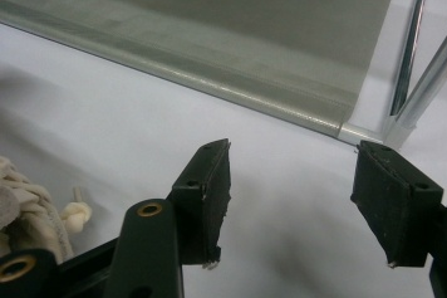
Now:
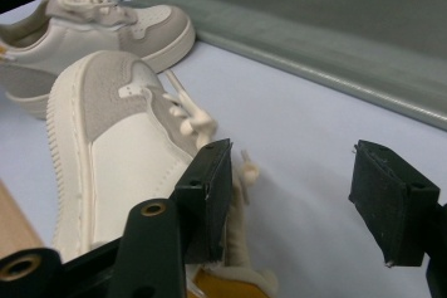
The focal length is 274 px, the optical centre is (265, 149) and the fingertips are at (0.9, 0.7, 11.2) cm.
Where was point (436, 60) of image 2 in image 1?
[298, 53]
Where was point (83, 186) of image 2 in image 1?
out of view
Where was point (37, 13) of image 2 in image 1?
out of view
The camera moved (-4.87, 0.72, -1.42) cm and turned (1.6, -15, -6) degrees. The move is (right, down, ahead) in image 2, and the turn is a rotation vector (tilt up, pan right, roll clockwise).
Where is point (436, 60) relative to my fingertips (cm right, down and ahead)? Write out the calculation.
Match in image 1: (298, 53)
Lens distortion: small
Corrected for the turn = (298, 53) rotated by (-1.6, 15, 6) degrees = (385, 63)
Parallax in x = 385 - 436 = -51 px
Pixels from centre = 385 - 265 = 120 px
Depth = (focal length * move right - pixels from centre * move ahead) / parallax = (274 * (-4.87) - 120 * (-1.42)) / (-51) = (-1334.38 - (-170.4)) / (-51) = -1163.98 / (-51) = 22.8 cm
Right of the camera = (x - centre x) * depth / focal length = (436 - 265) * 22.8 / 274 = 14.2 cm
Down from the camera = (y - centre y) * depth / focal length = (60 - 149) * 22.8 / 274 = -7.4 cm
From the fingertips = (right, down, depth) - fingertips = (14.2, -7.4, 22.8) - (0.9, 0.7, 11.2) = (13.3, -8.1, 11.6) cm
Is that point where the fingertips would close? no
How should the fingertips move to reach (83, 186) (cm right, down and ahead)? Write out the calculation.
Match in image 1: out of view, so can't triangulate
Depth by eye ≈ 9.4 cm
Right of the camera = (x - centre x) * depth / focal length = (83 - 265) * 9.4 / 274 = -6.2 cm
Down from the camera = (y - centre y) * depth / focal length = (186 - 149) * 9.4 / 274 = 1.3 cm
From the fingertips = (right, down, depth) - fingertips = (-6.2, 1.3, 9.4) - (0.9, 0.7, 11.2) = (-7.1, 0.6, -1.8) cm
Is that point where the fingertips would close? no
